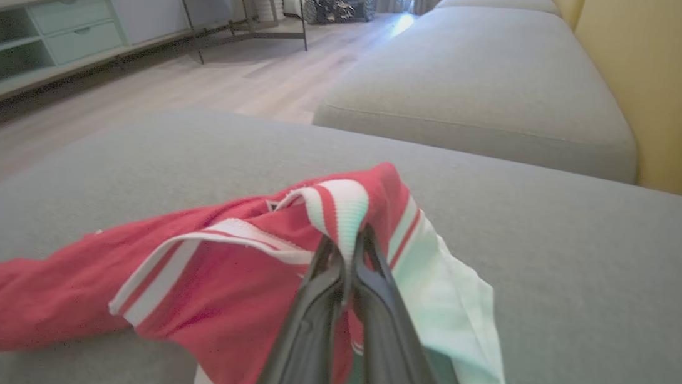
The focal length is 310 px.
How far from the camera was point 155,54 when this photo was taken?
8.083 ft

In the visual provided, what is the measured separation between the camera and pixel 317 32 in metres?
2.787

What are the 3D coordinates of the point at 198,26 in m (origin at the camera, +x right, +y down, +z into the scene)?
(-1.070, -1.239, 2.352)

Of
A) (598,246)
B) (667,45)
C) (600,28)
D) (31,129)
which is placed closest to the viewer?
(598,246)

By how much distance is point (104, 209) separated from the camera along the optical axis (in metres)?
0.300

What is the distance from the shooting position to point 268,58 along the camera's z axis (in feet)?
7.044

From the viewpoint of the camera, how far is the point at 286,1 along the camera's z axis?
3343mm

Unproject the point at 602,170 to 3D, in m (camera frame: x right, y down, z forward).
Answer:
(0.399, -0.033, 0.457)

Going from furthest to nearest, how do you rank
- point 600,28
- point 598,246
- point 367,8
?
1. point 367,8
2. point 600,28
3. point 598,246

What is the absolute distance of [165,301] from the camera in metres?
0.159

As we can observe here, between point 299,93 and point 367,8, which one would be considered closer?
point 299,93

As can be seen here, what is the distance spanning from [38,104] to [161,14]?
3.215 ft

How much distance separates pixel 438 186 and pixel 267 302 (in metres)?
0.207

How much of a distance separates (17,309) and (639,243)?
427 mm

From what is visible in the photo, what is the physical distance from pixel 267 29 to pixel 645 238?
130.64 inches

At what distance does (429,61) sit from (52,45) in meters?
2.018

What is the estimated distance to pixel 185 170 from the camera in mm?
347

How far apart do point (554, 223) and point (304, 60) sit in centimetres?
208.5

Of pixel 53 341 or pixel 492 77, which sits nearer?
pixel 53 341

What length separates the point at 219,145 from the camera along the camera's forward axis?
1.294 feet

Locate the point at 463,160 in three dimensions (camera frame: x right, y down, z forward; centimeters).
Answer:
(13.9, -3.5, 35.0)

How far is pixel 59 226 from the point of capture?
0.941 feet

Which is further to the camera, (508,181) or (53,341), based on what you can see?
(508,181)
